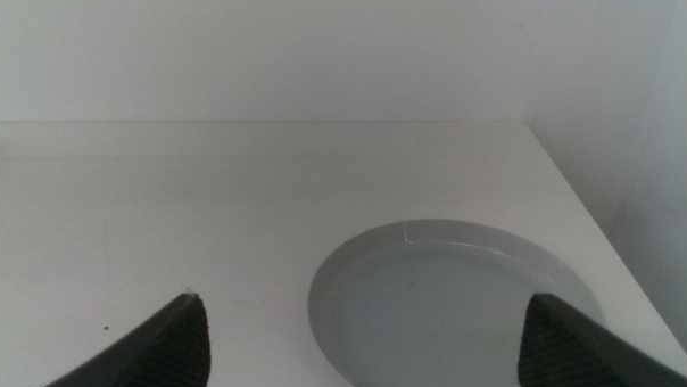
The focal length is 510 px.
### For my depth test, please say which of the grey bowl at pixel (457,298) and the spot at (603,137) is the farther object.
spot at (603,137)

